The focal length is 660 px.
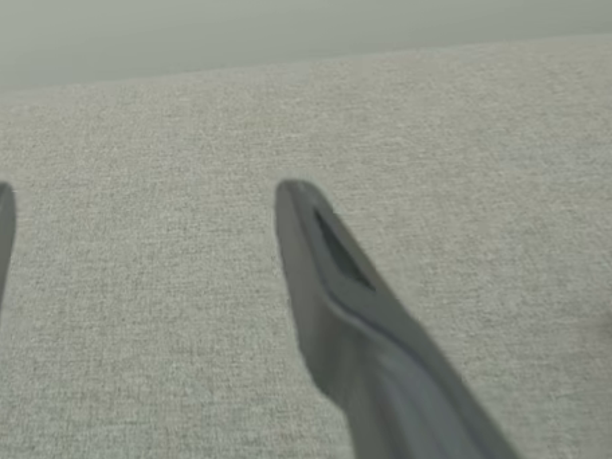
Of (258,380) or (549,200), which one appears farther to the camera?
(549,200)

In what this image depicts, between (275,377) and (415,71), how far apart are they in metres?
0.261

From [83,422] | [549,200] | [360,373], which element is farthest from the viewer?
[549,200]

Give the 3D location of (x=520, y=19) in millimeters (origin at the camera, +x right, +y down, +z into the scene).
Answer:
(212, -216, 728)

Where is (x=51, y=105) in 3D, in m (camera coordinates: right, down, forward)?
(-0.171, -0.085, 0.421)

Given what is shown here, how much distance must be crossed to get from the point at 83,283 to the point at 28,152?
0.132 meters

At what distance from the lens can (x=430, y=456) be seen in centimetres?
7.4

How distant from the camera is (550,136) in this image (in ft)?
1.199

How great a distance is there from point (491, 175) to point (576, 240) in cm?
5.1

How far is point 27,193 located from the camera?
0.332 meters

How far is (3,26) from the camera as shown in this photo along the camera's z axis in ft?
2.127

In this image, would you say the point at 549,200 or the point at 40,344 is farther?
the point at 549,200

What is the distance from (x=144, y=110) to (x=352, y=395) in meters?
0.350

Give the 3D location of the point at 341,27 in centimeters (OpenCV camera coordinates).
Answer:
(3.7, -21.3, 70.5)

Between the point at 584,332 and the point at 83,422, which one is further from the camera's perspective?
the point at 584,332

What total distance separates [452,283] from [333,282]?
7.86 inches

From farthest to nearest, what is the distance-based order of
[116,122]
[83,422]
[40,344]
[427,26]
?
1. [427,26]
2. [116,122]
3. [40,344]
4. [83,422]

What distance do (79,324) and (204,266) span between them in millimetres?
60

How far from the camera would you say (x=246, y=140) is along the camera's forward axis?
0.369 metres

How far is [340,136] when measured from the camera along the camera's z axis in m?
0.369

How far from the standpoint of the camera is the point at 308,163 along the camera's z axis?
349 millimetres

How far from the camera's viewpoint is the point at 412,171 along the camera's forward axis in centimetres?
34.3

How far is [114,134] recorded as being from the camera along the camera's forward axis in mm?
379
